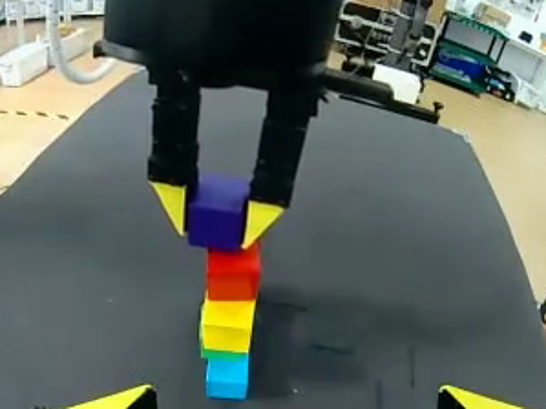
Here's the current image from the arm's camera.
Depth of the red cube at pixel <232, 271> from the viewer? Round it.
around 0.22 m
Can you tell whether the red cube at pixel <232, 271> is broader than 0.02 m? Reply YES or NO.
YES
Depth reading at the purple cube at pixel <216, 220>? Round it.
around 0.21 m
